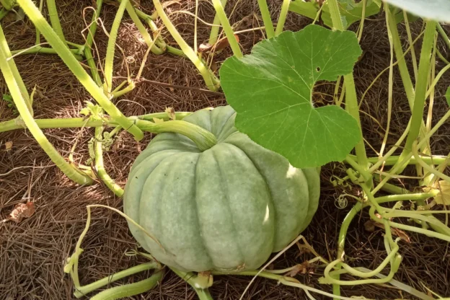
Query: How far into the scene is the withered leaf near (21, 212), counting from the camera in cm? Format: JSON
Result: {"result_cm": 112.4}
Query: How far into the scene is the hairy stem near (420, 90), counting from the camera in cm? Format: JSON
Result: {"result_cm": 88.4}
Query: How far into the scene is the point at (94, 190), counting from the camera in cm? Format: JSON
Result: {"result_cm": 112.7}
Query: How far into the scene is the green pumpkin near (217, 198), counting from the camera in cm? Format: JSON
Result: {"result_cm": 86.0}
